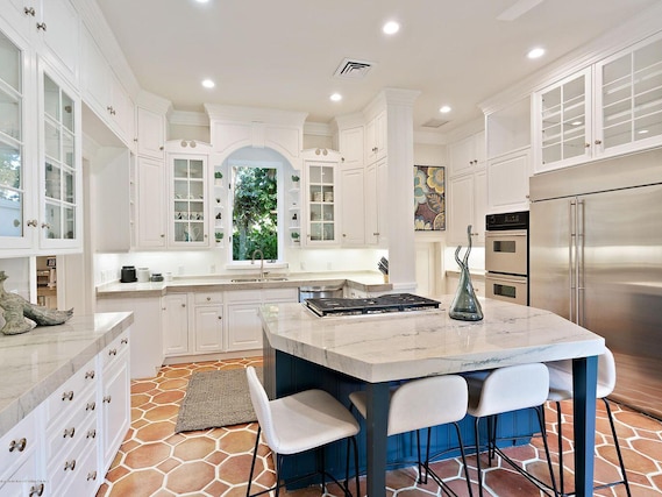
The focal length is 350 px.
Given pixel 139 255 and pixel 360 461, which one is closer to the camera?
pixel 360 461

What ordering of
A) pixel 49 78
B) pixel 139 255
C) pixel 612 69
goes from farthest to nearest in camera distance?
pixel 139 255 > pixel 612 69 > pixel 49 78

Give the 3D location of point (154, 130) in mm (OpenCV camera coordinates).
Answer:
(-1996, -1322, 3830)

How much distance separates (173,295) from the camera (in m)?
3.74

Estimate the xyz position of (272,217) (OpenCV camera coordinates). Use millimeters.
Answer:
(-811, -433, 4766)

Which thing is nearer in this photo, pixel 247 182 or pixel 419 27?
pixel 419 27

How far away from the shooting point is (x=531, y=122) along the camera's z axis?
370 cm

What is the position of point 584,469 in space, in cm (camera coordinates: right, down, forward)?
(120, 105, 171)

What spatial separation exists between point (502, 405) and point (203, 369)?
3.04 metres

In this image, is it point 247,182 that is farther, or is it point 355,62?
point 247,182

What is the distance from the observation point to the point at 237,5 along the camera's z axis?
2355mm

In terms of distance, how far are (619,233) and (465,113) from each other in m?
2.41

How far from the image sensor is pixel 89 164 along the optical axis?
131 inches

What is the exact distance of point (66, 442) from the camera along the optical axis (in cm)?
136

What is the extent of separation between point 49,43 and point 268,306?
1897 mm

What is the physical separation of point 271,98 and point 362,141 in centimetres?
124

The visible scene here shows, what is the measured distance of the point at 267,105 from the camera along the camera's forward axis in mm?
4111

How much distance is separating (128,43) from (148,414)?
2.98 meters

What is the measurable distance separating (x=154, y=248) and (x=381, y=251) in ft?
9.06

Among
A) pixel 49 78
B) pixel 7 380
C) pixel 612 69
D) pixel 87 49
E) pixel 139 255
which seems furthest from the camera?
pixel 139 255

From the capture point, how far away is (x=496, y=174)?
13.5 ft

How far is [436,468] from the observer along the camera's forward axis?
2.10m

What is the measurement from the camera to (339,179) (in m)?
4.57
